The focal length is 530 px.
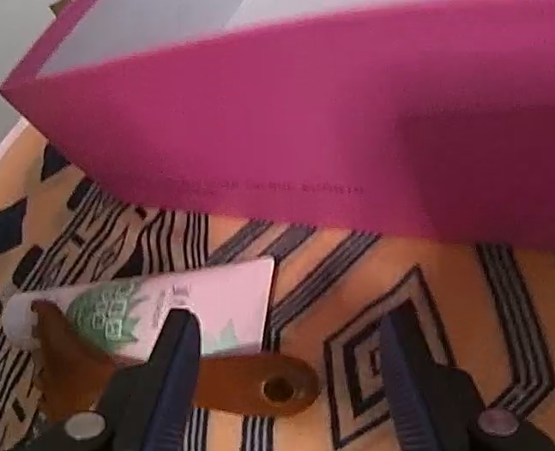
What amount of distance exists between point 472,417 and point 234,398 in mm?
117

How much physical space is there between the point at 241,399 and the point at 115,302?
81mm

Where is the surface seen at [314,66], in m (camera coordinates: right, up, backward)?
(0.010, 0.044, -0.140)

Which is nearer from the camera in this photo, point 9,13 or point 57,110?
point 57,110

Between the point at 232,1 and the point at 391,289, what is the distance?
0.960 ft

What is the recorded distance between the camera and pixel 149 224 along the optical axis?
289 mm

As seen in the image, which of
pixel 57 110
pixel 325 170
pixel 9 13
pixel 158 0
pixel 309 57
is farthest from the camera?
pixel 9 13

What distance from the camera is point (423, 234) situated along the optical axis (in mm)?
197

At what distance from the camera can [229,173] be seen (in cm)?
21.9

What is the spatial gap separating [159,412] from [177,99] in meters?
0.126

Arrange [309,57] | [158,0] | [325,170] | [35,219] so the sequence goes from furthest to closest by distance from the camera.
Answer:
[35,219] > [158,0] > [325,170] > [309,57]

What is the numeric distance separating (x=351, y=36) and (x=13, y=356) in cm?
26.4

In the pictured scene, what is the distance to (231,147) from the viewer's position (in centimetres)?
19.8

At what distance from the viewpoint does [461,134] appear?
0.455ft

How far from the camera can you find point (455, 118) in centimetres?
13.5

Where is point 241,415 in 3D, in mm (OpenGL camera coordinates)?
(-13, -69, -184)

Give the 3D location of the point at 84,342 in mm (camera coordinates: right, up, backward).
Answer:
(-86, -53, -221)

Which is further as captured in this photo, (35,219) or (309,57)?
(35,219)

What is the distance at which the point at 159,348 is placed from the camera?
102 mm

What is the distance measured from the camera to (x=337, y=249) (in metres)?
0.218

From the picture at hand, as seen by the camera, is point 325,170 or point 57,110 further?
point 57,110

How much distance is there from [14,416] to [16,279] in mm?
109

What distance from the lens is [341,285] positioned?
206 millimetres
